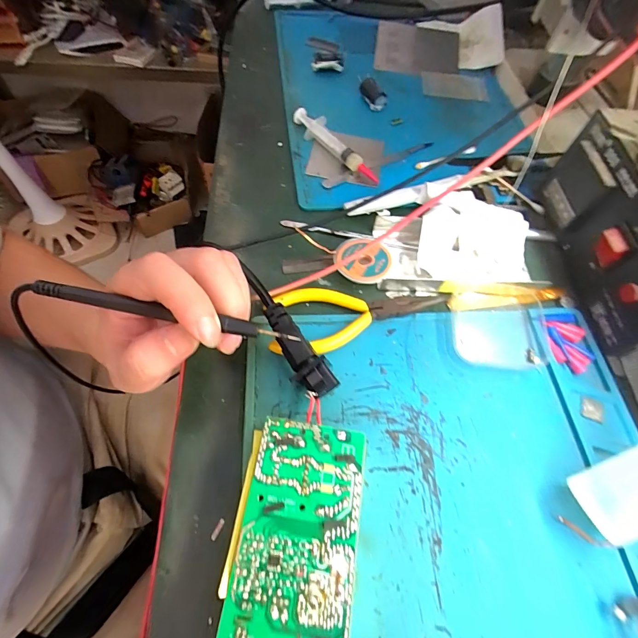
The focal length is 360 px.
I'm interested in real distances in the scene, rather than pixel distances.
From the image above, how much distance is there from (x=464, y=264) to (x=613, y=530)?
18.8 centimetres

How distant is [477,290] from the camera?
27.1cm

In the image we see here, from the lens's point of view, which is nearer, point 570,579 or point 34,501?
point 570,579

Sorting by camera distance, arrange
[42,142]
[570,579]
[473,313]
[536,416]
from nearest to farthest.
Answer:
[570,579] → [536,416] → [473,313] → [42,142]

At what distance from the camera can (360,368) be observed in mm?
241

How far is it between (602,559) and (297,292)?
9.31 inches

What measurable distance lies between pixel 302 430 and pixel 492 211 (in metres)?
0.240

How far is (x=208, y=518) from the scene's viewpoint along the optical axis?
196 millimetres

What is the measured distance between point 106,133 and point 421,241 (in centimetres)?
148.6

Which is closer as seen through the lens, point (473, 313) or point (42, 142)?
point (473, 313)

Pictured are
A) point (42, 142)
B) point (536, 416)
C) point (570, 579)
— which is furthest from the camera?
point (42, 142)

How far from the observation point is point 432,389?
23.7cm

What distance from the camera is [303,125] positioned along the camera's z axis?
1.146ft

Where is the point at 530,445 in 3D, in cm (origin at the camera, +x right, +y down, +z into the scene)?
(13.2, 7.9, 22.5)

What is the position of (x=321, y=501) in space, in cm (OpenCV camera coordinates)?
(0.1, 9.2, 18.2)

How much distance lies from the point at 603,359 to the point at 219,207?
0.312m

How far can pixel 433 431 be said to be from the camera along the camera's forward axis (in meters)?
0.225

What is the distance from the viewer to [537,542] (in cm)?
20.0

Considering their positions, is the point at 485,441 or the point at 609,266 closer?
the point at 485,441

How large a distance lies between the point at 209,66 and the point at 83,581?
3.049 feet

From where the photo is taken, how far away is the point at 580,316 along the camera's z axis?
0.267 metres

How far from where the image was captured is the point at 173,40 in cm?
80.5

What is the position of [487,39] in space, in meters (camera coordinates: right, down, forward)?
(0.184, -0.306, 0.394)
